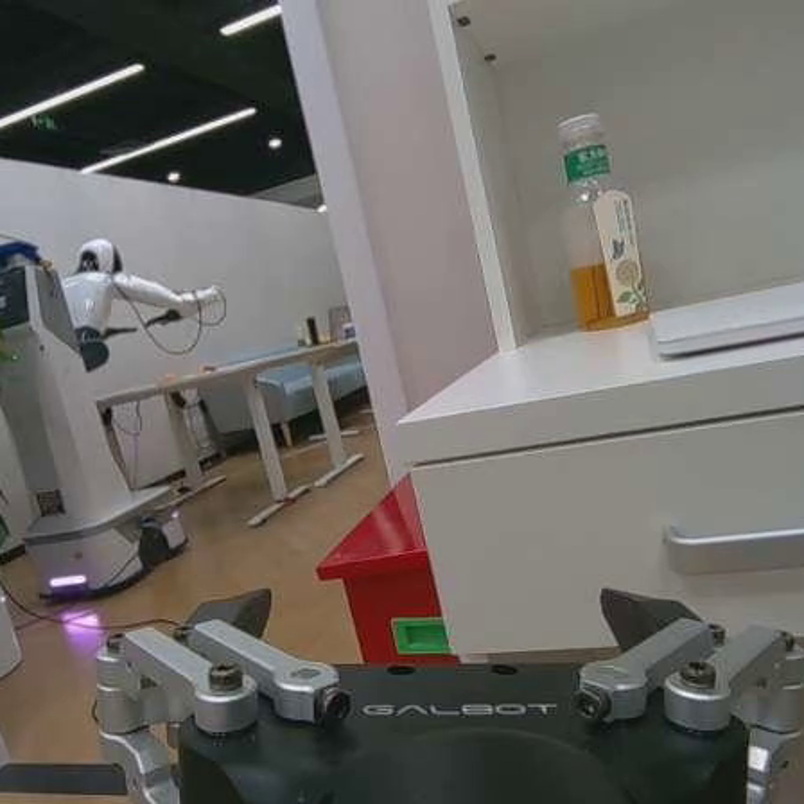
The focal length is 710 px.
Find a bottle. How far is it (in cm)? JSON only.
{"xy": [607, 286], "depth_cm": 66.6}
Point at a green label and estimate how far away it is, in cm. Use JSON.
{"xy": [587, 162], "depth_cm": 65.7}
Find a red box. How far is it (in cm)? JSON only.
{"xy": [381, 564], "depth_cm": 66.5}
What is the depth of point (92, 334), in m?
2.807
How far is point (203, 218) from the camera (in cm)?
530.4
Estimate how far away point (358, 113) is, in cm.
91.3
